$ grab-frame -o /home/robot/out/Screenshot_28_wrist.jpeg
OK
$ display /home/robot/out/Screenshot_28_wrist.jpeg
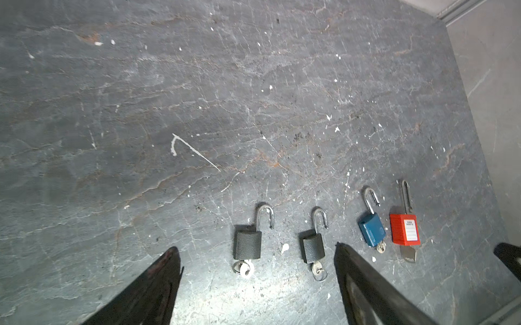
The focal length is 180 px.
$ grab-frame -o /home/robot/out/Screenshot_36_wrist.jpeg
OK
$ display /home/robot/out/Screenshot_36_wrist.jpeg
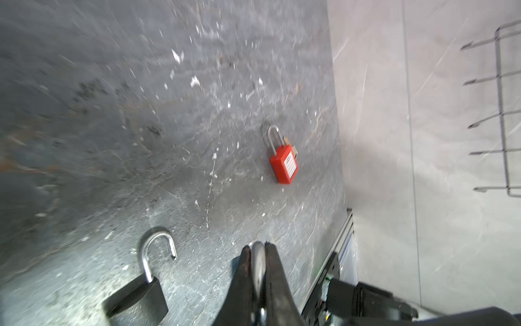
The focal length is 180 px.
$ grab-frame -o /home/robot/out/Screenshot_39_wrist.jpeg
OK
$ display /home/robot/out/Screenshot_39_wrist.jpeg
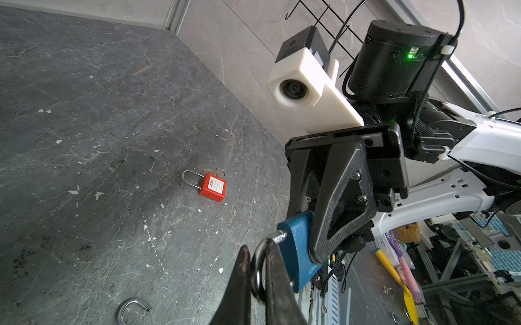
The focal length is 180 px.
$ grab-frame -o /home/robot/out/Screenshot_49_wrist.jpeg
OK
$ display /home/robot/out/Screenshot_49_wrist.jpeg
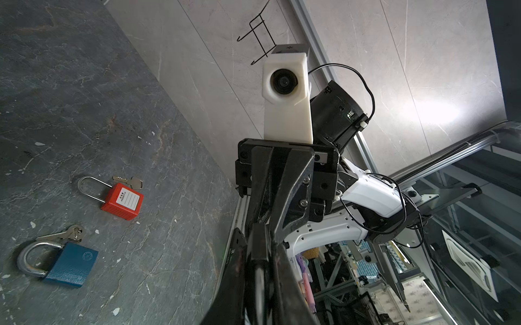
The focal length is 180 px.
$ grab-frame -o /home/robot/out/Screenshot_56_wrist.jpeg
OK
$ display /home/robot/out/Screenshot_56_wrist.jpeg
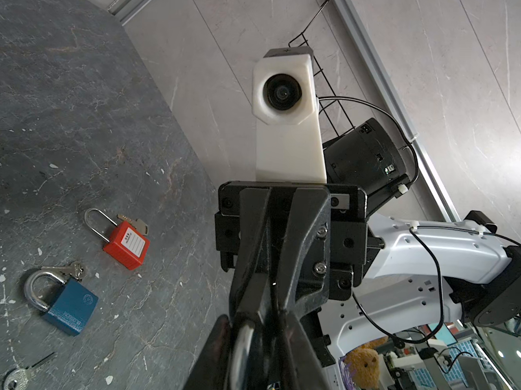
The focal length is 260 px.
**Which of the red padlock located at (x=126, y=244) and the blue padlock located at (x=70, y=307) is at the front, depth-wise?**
blue padlock

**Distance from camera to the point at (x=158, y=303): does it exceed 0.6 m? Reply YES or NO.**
NO

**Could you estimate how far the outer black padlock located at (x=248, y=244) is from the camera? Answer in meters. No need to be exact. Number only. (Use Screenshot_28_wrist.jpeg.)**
0.21

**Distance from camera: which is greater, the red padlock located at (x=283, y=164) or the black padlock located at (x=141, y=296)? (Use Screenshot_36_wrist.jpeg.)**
red padlock

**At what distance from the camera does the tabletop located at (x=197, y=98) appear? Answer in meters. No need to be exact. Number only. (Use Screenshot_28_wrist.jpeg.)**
0.24

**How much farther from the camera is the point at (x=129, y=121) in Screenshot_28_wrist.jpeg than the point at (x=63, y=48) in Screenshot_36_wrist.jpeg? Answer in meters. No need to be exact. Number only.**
0.09

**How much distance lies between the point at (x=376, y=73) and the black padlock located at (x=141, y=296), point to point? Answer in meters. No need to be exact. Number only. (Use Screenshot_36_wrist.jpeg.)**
0.68

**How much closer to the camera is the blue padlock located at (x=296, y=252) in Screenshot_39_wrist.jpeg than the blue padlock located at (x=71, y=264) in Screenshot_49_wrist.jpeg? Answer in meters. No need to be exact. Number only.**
0.09

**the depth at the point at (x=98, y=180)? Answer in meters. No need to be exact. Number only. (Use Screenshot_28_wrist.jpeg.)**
0.18

